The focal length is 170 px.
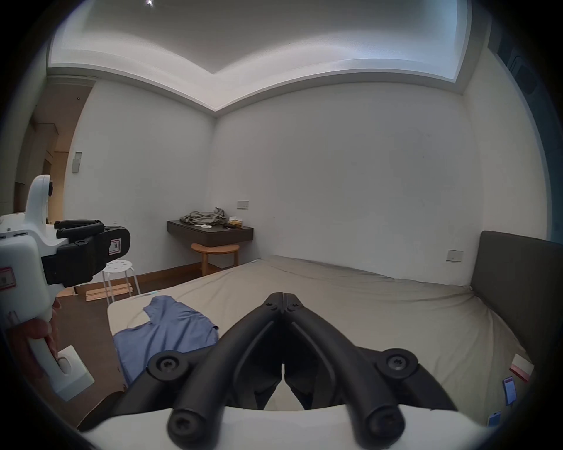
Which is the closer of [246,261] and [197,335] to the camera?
[197,335]

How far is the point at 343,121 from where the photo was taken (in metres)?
1.306

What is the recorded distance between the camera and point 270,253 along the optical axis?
1753mm

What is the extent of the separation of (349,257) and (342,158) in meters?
0.883

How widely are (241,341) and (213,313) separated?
2.413 ft

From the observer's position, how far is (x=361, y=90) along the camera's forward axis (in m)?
1.169

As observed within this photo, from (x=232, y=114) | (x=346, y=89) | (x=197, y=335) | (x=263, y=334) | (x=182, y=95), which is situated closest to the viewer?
(x=263, y=334)

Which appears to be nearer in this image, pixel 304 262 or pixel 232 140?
pixel 304 262

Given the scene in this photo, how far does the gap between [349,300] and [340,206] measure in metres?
0.810

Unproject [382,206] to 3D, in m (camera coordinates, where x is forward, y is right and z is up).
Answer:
(1.205, 0.835, 0.152)

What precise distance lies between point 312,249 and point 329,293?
623 millimetres

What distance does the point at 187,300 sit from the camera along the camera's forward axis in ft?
2.296

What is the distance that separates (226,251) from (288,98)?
1768mm

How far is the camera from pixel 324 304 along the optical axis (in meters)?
0.811

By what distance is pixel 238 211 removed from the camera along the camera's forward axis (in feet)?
6.439

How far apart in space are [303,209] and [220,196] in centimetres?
119.3

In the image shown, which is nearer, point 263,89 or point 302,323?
point 302,323

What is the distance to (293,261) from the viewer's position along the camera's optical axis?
1529 mm

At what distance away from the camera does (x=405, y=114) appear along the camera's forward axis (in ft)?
3.296

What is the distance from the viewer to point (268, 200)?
5.702 feet

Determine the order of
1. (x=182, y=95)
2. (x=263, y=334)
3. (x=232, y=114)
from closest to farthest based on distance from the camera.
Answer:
(x=263, y=334)
(x=182, y=95)
(x=232, y=114)

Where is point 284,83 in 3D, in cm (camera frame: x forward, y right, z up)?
(140.3, 4.0, 155.8)

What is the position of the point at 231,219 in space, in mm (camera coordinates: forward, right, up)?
(1742, -532, 60)
